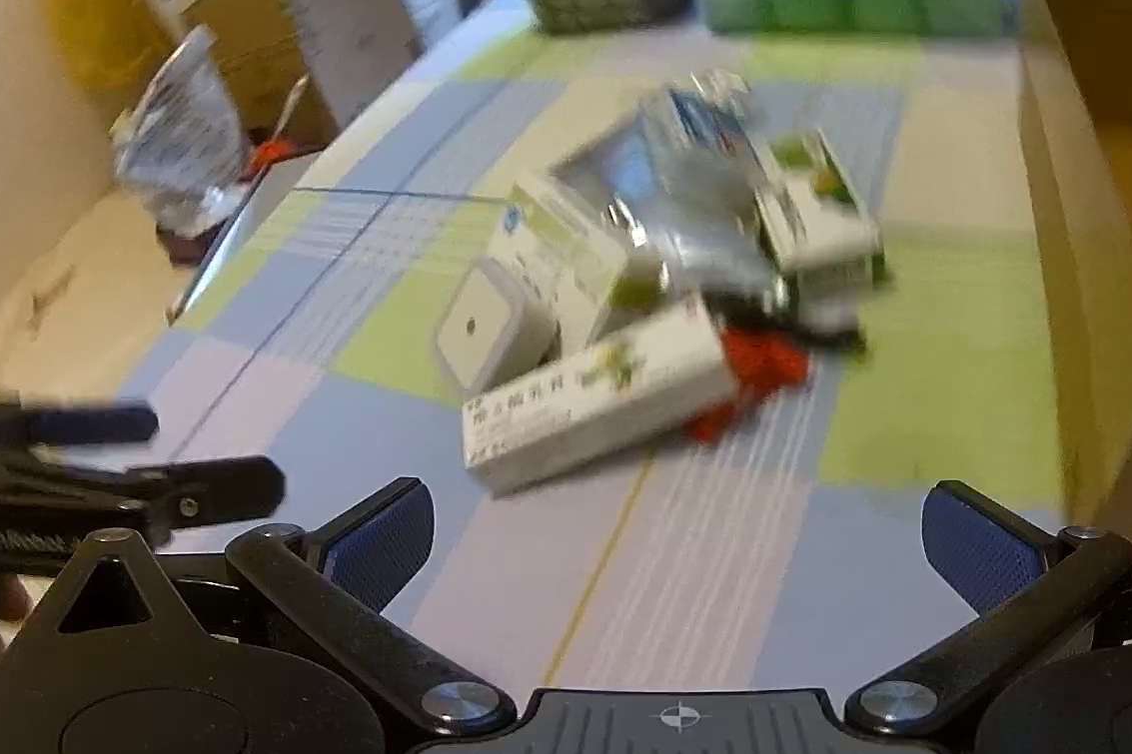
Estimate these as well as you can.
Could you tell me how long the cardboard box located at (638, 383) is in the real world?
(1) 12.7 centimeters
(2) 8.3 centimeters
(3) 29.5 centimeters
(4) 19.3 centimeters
1
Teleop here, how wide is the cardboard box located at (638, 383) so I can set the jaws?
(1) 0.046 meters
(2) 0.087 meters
1
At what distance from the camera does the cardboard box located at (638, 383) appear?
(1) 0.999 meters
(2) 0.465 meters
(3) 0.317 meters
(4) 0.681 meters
3
